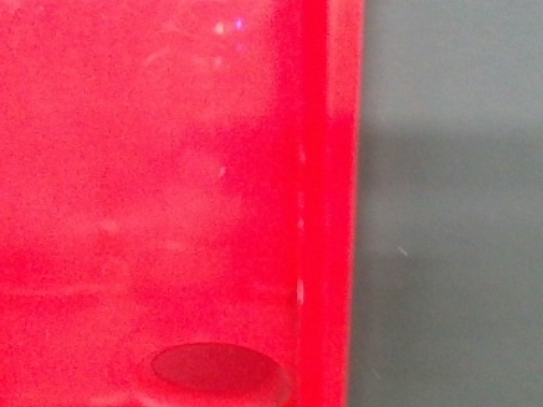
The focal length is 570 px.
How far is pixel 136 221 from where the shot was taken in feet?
1.058

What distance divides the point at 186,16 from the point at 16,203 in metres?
0.139

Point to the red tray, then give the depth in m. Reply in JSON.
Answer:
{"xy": [75, 163], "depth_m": 0.311}

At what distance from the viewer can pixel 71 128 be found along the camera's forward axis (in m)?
0.304

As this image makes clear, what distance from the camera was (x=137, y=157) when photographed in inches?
12.24

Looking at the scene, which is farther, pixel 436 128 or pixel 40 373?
pixel 40 373

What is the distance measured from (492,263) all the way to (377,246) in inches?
2.78

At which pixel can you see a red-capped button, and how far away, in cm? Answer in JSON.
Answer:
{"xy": [218, 385], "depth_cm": 12.8}

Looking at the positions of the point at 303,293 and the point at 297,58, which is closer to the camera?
the point at 297,58

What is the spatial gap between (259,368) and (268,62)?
0.636 feet

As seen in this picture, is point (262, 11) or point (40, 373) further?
point (40, 373)

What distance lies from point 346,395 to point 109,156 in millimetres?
213

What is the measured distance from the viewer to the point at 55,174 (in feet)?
1.024

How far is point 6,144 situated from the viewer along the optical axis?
306mm

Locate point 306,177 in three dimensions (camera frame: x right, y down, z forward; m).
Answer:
(0.019, -0.014, 0.313)

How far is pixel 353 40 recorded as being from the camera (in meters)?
0.273

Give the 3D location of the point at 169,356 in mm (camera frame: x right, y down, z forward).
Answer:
(-26, 39, 143)

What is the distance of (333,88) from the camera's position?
0.280 metres

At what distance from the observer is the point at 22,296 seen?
1.101 ft
